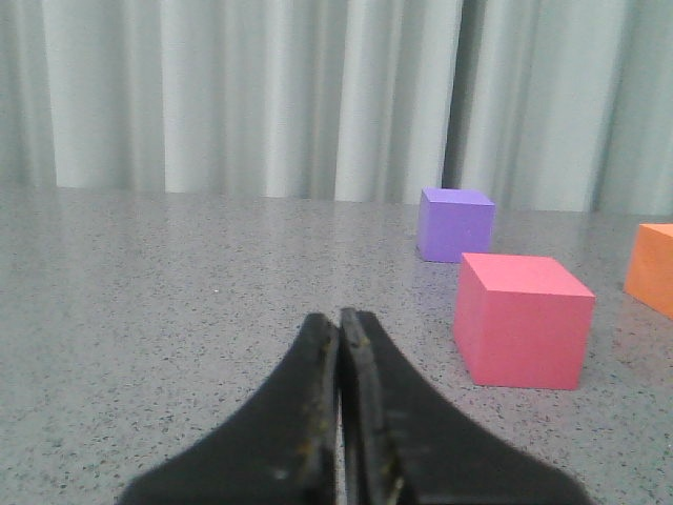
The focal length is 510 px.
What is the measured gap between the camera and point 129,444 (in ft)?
0.792

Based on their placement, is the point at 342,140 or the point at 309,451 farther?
the point at 342,140

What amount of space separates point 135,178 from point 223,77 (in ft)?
0.644

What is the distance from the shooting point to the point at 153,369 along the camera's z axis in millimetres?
299

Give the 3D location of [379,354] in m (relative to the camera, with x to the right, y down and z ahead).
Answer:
(0.008, 0.023, 0.096)

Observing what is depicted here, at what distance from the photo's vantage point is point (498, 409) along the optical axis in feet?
0.922

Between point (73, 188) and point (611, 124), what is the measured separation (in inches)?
29.11

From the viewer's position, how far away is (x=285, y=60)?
0.663 m

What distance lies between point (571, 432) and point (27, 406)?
0.908 feet

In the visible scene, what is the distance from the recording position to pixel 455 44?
66.3 centimetres

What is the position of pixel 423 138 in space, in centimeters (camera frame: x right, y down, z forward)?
(11.7, -12.4, 70.4)

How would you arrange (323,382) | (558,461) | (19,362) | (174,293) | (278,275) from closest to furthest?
(323,382) → (558,461) → (19,362) → (174,293) → (278,275)

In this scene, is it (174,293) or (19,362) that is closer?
(19,362)

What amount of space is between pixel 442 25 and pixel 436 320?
43.1 centimetres

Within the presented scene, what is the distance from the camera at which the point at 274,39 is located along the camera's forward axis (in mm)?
658

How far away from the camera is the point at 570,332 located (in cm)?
29.2

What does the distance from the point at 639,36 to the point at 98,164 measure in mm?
753

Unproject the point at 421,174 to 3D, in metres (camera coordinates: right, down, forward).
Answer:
(0.117, -0.076, 0.717)

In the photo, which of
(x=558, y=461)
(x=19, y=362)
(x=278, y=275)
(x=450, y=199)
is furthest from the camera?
(x=450, y=199)

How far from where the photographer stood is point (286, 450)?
0.210ft

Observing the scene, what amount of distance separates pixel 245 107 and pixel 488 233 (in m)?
0.383

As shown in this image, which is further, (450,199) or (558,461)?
(450,199)

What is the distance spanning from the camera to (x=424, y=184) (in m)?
0.720
